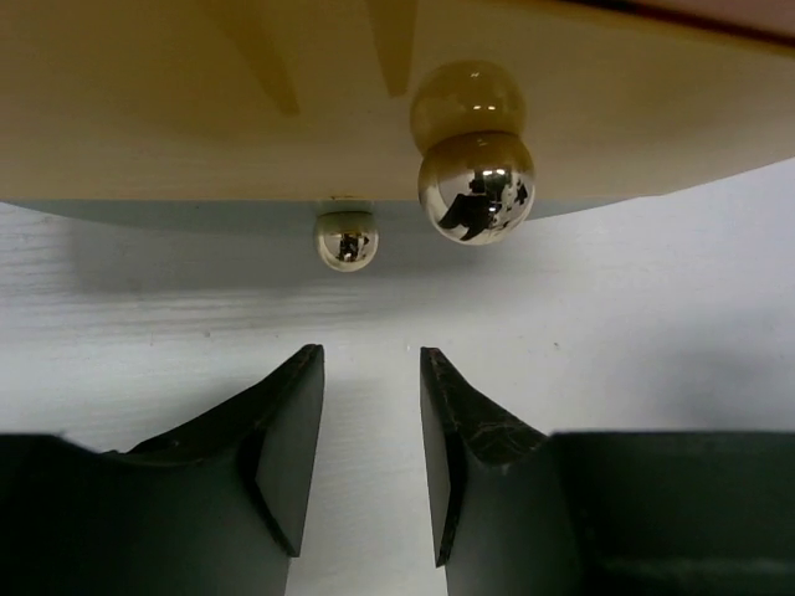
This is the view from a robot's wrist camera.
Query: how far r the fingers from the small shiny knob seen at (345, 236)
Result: 0.042 m
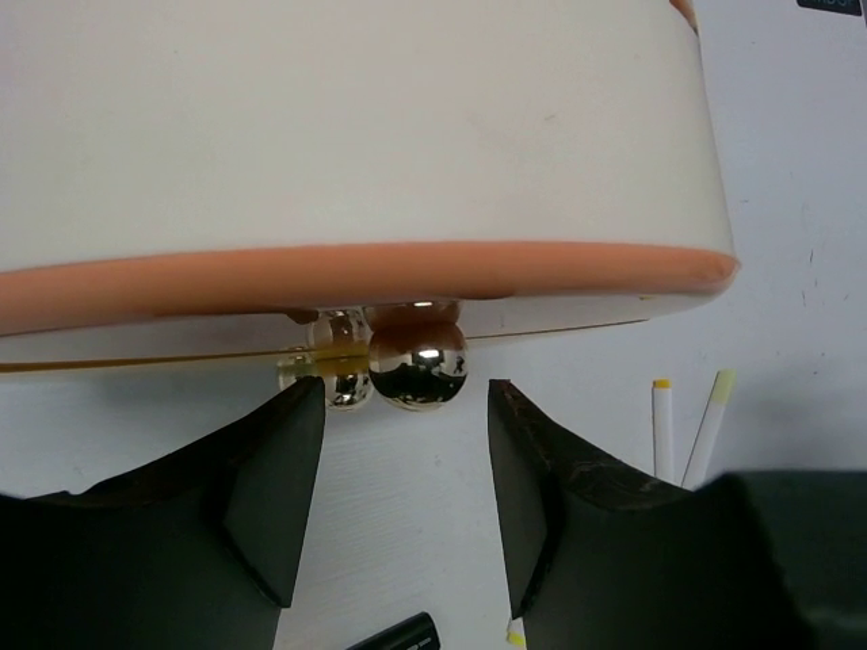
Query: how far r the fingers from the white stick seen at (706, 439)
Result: 0.374 m
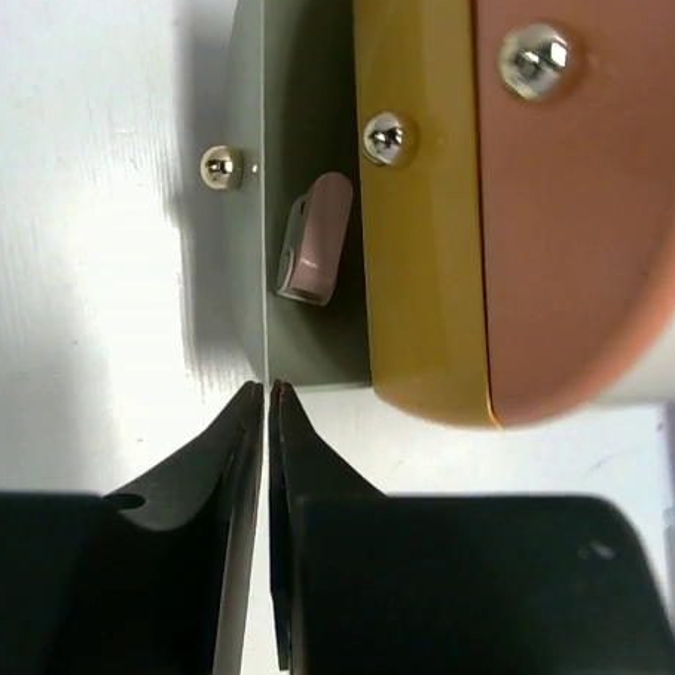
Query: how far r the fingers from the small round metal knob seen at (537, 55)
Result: 0.119 m
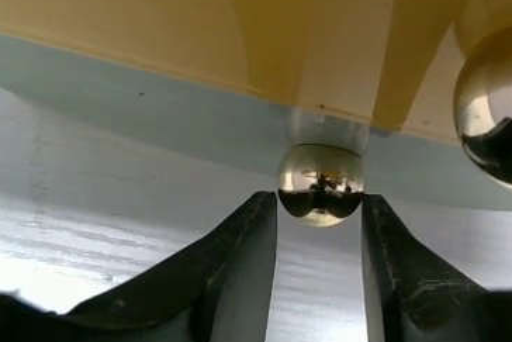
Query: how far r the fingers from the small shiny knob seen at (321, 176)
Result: 0.017 m
